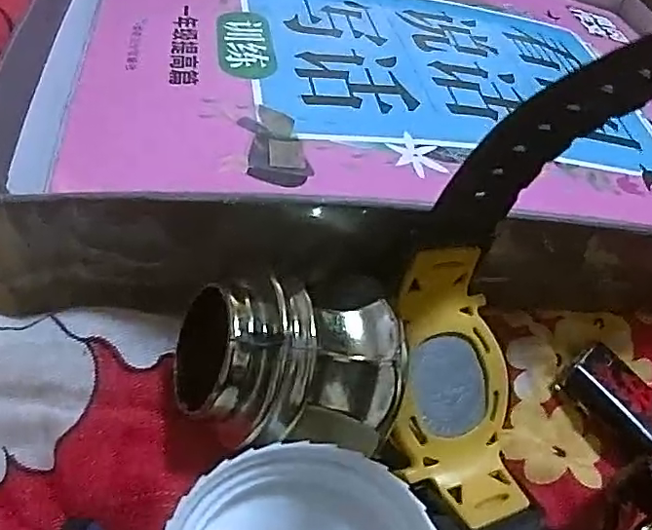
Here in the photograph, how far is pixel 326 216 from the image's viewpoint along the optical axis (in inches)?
4.66

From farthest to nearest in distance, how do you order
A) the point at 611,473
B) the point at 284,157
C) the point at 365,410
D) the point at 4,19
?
the point at 4,19
the point at 284,157
the point at 611,473
the point at 365,410

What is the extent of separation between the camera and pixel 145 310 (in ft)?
0.419

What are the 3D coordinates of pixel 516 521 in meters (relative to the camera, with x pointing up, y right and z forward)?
(-0.051, 0.041, 0.111)

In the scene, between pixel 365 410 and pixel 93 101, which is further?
pixel 93 101

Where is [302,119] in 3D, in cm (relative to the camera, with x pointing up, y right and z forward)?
(4.5, -0.6, 18.1)

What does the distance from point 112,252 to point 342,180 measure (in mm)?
71

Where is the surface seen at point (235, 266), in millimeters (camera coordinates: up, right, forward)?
(0, -19, 125)

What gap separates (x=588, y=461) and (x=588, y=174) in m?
0.103

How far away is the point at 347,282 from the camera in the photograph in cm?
11.7

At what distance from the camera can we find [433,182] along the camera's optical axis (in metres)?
0.173

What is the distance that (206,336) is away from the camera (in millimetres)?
110

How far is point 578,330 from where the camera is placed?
15.9 cm

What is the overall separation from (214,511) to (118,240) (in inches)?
2.25

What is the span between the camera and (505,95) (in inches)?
8.42

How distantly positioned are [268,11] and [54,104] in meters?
0.102

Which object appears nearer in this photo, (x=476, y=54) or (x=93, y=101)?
(x=93, y=101)

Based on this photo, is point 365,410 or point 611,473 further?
point 611,473

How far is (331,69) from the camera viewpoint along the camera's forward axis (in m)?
0.203

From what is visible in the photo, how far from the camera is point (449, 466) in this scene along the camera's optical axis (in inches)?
4.75

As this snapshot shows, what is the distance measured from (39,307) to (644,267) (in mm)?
150

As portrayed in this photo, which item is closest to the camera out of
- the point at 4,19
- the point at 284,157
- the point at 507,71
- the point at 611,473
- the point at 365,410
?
the point at 365,410
